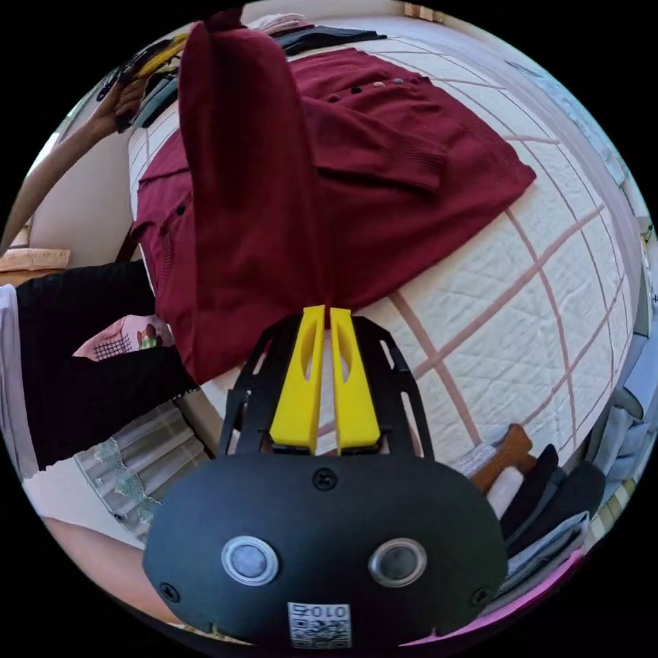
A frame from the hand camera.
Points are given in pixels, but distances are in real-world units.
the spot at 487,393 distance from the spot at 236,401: 229 millimeters.
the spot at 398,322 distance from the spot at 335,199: 125 millimeters.
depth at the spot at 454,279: 151 millimeters.
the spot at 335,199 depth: 146 millimeters.
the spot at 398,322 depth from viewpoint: 166 millimeters.
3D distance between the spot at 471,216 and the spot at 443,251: 54 millimeters.
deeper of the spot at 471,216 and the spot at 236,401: The spot at 471,216.
